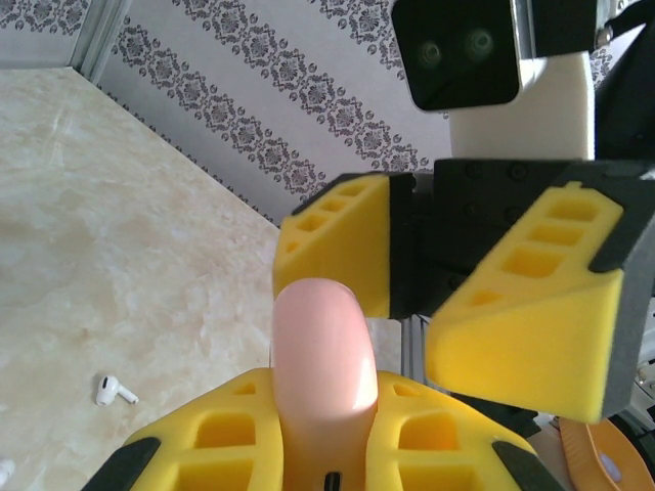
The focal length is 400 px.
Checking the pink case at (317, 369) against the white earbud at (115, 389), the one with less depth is the pink case.
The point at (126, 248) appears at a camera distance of four hundred forty-seven millimetres.
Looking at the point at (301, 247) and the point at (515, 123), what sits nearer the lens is the point at (301, 247).
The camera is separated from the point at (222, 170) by seven hundred forty-four millimetres.
